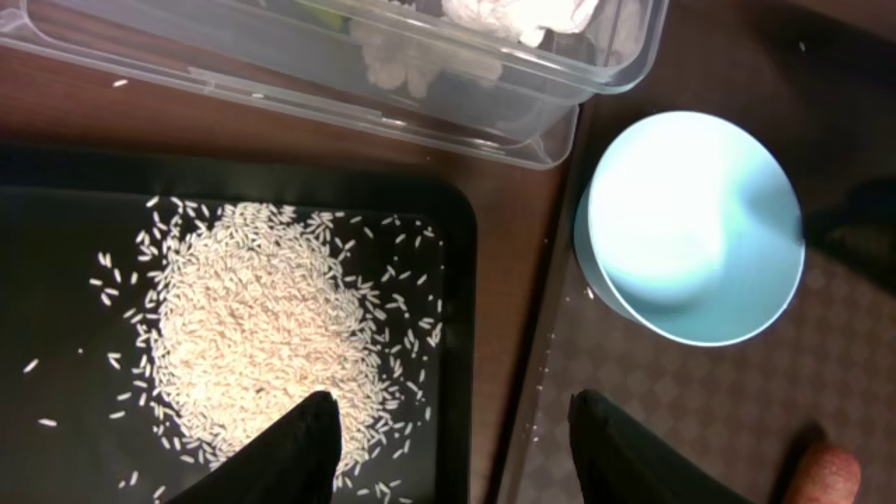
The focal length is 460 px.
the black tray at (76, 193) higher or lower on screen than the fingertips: Higher.
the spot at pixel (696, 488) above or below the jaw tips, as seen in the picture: Below.
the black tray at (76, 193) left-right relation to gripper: Left.
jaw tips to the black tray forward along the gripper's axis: 5.8in.
